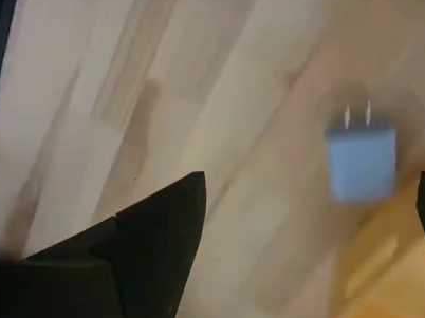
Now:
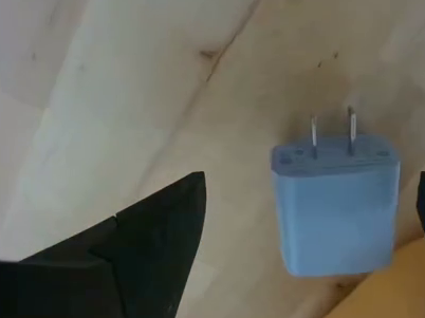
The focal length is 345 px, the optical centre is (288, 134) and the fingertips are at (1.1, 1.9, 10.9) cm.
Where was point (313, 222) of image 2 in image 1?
[348, 169]
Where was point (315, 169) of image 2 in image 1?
[349, 136]
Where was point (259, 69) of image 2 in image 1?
[318, 83]
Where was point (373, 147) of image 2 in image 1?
[381, 125]
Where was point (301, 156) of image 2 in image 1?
[342, 131]
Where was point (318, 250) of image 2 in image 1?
[352, 183]
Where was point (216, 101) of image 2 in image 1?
[294, 101]
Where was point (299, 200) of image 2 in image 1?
[341, 153]
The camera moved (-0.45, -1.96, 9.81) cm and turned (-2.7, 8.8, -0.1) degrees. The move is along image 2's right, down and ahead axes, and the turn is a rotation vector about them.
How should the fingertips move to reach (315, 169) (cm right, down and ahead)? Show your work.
In image 1: (349, 136)
Lens distortion: small
Without the rotation = (349, 136) rotated by (2.7, -8.8, 0.1) degrees = (295, 120)
Shift in y = 120 - 169 = -49 px
Pixels from centre = 120 - 134 = -14 px
Depth = (focal length · move down - pixels from centre · move ahead) / shift = (345 · (-1.96) - (-14) · 9.81) / (-49) = (-676.2 - (-137.34)) / (-49) = -538.86 / (-49) = 11.0 cm
Right of the camera = (x - centre x) · depth / focal length = (315 - 288) · 11.0 / 345 = 0.9 cm
Down from the camera = (y - centre y) · depth / focal length = (169 - 134) · 11.0 / 345 = 1.1 cm
Offset = (right, down, depth) - fingertips = (0.9, 1.1, 11.0) - (1.1, 1.9, 10.9) = (-0.2, -0.8, 0.1) cm
Would the fingertips close on that exact spot? yes
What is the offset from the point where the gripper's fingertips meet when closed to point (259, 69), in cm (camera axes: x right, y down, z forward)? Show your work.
In image 1: (318, 83)
Lens distortion: small
Without the rotation = (318, 83) rotated by (2.7, -8.8, 0.1) degrees = (265, 66)
Shift in x = 265 - 259 = 6 px, too small to triangulate
Depth ≈ 11.9 cm
Right of the camera = (x - centre x) · depth / focal length = (259 - 288) · 11.9 / 345 = -1.0 cm
Down from the camera = (y - centre y) · depth / focal length = (69 - 134) · 11.9 / 345 = -2.2 cm
Offset = (right, down, depth) - fingertips = (-1.0, -2.2, 11.9) - (1.1, 1.9, 10.9) = (-2.1, -4.1, 1.0) cm
Would the fingertips close on that exact spot? no
